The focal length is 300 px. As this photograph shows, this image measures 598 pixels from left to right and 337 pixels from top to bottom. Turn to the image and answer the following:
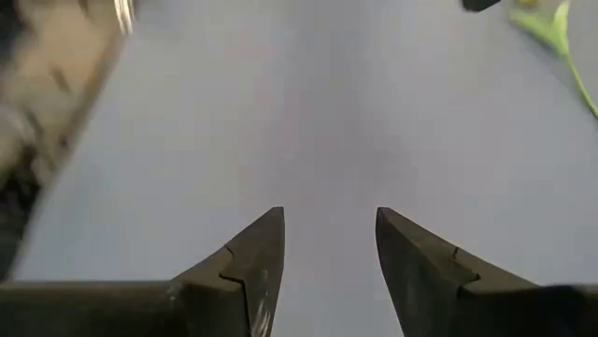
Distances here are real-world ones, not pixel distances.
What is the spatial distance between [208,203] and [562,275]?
298 mm

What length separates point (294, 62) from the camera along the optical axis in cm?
38.2

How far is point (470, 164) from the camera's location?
0.290m

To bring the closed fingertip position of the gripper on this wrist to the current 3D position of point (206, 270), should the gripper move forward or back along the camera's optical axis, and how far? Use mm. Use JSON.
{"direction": "back", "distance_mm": 47}

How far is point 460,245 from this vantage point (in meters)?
0.249

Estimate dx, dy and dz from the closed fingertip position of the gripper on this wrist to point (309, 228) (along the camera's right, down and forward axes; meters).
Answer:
(-0.004, 0.032, 0.154)

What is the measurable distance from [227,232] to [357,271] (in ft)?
0.377

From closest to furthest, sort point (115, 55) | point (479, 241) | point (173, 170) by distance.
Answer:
point (479, 241)
point (173, 170)
point (115, 55)

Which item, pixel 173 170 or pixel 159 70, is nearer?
pixel 173 170

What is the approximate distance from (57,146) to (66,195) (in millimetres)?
67

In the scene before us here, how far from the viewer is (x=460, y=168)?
0.289m

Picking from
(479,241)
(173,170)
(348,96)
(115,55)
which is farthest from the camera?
(115,55)

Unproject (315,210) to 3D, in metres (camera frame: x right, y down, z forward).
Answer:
(0.012, 0.036, 0.273)

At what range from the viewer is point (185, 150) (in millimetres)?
314

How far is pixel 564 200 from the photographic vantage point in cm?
26.5

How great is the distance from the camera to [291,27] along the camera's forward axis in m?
0.421

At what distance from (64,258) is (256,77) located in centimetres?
26.6

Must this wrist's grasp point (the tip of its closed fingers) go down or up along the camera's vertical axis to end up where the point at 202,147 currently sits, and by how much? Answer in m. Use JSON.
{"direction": "up", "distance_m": 0.042}

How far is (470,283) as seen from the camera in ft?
0.191

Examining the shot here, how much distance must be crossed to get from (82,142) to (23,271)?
13.5 centimetres

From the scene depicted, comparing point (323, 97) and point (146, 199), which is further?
point (323, 97)

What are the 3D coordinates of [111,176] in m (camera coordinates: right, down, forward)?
(-0.190, 0.006, 0.298)

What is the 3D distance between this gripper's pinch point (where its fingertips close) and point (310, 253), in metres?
0.152

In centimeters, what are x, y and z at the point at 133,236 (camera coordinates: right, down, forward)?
(-15.0, 5.8, 26.5)

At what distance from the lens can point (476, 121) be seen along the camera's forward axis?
1.040 feet

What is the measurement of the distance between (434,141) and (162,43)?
0.377m

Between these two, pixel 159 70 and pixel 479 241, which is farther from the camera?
pixel 159 70
